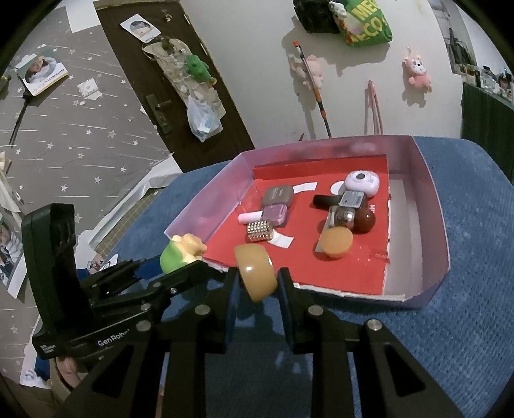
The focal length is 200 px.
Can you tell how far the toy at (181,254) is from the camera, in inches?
Roughly 6.3 in.

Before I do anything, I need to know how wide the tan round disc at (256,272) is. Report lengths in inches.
About 0.8 in, judging by the image.

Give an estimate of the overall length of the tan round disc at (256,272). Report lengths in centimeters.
About 3.6 cm, I think.

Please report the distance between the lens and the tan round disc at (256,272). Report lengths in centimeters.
That's 11.2 cm.

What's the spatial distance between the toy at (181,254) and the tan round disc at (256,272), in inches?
Best guess: 3.2 in.

